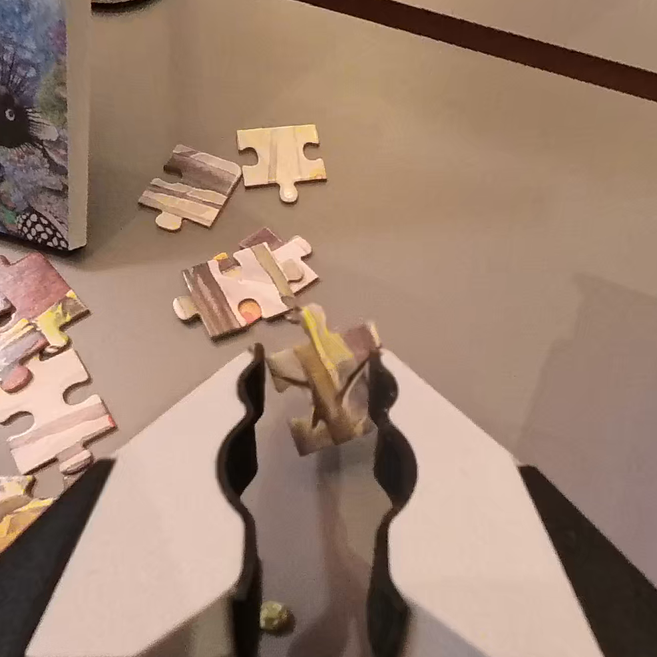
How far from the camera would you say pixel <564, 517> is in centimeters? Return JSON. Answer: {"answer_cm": 8.0}
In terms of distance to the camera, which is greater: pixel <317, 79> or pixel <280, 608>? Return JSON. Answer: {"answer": "pixel <317, 79>"}
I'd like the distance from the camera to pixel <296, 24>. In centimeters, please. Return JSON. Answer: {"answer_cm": 28.3}
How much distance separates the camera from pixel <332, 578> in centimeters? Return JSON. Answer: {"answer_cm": 15.1}
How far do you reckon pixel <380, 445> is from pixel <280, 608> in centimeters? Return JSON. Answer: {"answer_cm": 7.2}
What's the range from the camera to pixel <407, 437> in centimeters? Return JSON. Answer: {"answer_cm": 9.7}
